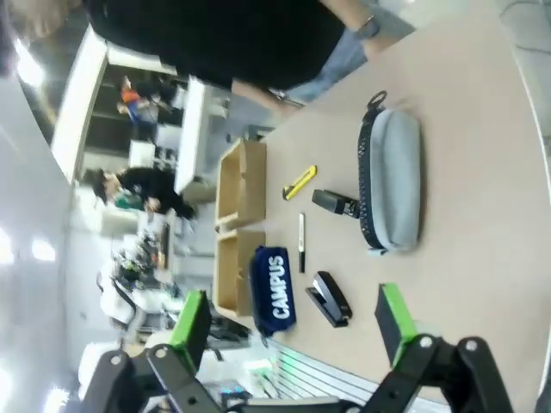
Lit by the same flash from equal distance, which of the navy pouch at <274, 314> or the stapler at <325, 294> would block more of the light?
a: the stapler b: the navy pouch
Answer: b
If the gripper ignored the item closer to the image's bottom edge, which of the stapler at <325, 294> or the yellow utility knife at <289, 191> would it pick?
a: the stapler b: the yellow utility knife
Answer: b
